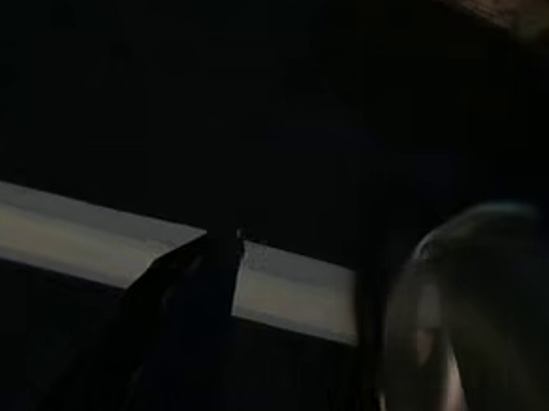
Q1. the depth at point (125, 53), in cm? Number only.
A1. 65.1

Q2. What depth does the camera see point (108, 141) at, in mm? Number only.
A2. 659

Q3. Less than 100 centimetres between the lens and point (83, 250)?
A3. yes

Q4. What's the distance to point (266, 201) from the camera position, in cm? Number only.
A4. 65.4

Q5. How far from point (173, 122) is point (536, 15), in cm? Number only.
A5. 30.8

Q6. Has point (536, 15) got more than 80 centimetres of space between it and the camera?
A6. no

